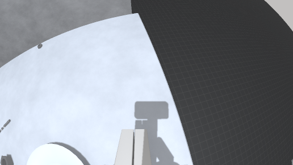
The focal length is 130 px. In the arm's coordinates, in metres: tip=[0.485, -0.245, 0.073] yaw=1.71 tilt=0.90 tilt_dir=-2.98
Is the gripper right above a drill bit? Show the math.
Drill bit: pixel (4, 126)
Going straight down, the gripper lands at: (138, 143)
Offset right in the image ≈ -0.310 m
Offset up in the image ≈ 0.005 m
Image right, in the arm's axes = (cos(yaw), sin(yaw)) = (cos(1.71), sin(1.71)) = (-0.139, 0.990)
Image up, in the arm's axes = (-sin(yaw), cos(yaw)) = (-0.990, -0.139)
Move = offset right · image right + offset up · image up = -0.310 · (-0.139, 0.990) + 0.005 · (-0.990, -0.139) = (0.038, -0.308) m
Target = tip + move = (0.485, -0.245) + (0.038, -0.308) = (0.523, -0.553) m
Length of the move = √(0.038² + (-0.308)²) = 0.310 m
Lined up (within 0.02 m)? 0.310 ≥ 0.02, so no
